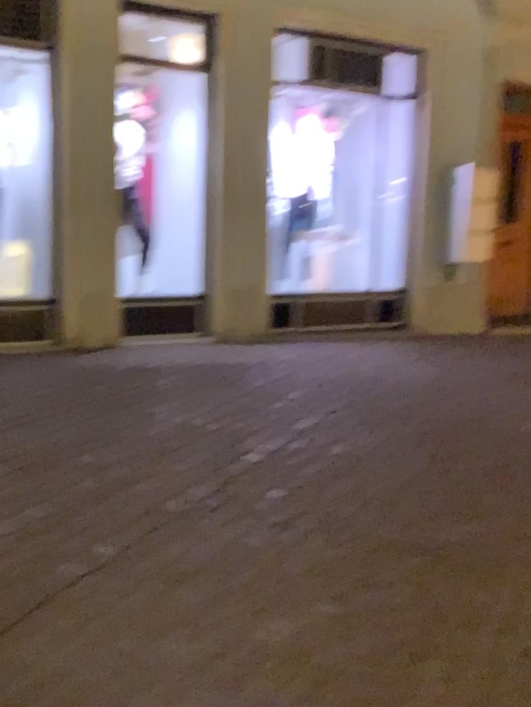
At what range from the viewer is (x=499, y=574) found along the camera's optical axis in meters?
3.97

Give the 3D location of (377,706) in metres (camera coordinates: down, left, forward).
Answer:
(0.98, -0.31, 2.86)

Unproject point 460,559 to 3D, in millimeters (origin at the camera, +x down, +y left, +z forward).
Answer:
(812, -762, 4083)

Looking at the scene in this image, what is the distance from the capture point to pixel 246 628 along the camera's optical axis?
3.21 m

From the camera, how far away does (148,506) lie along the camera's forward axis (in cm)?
418

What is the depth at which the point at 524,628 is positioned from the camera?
349 cm

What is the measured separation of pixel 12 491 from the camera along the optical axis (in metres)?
4.12

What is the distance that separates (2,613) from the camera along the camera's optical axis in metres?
3.06

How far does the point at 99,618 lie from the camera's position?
10.3 ft

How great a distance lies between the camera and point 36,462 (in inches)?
178

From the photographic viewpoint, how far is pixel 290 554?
3896 millimetres
